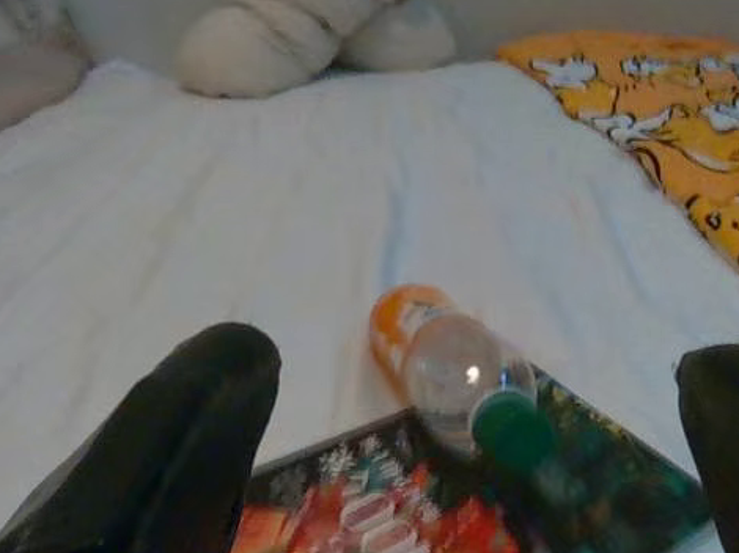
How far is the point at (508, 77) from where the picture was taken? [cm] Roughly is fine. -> roughly 102 cm
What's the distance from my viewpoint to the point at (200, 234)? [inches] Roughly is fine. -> roughly 22 in
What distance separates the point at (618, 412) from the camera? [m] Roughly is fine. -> roughly 0.33 m
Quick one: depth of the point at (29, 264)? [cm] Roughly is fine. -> roughly 54 cm
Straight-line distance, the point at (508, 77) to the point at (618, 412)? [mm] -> roughly 797 mm
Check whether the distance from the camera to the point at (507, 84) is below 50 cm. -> no
